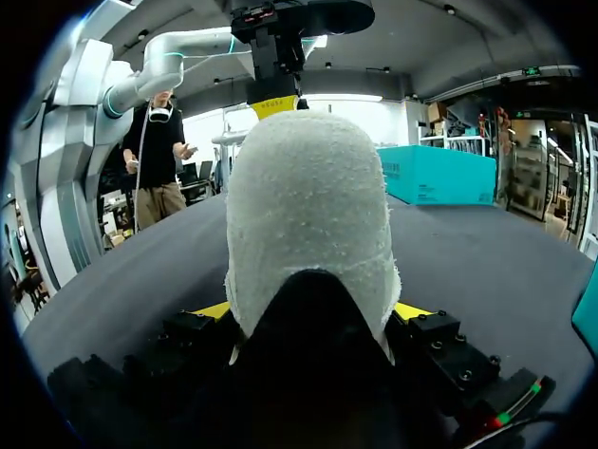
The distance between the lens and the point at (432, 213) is 33.2 centimeters.
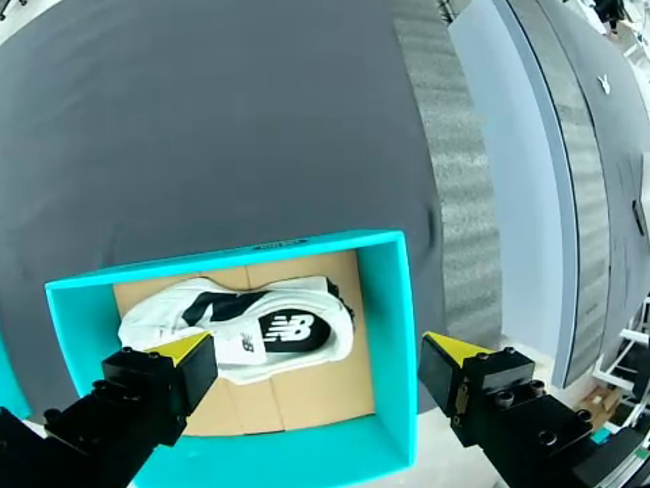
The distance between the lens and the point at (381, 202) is 38.6 centimeters.
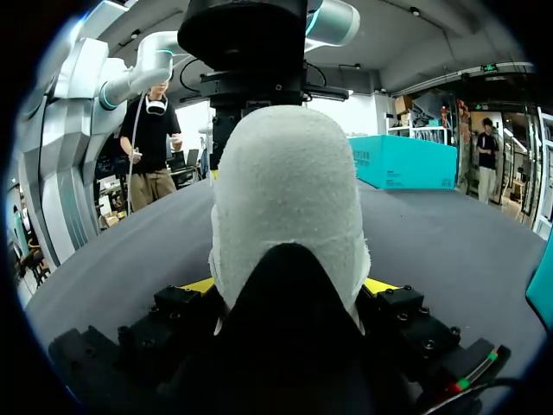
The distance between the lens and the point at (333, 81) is 389.4 centimeters.
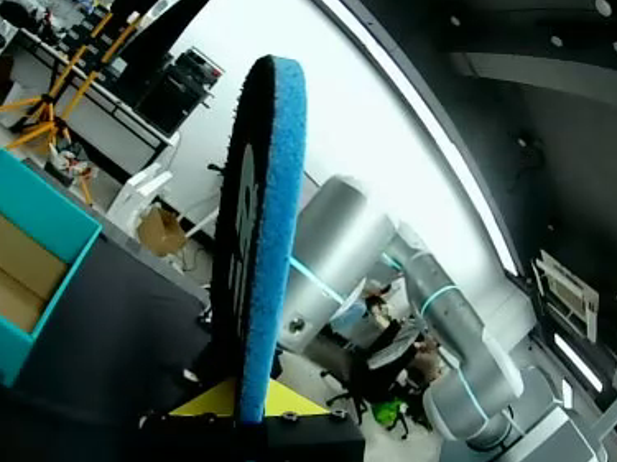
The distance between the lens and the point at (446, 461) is 66.7 centimeters.
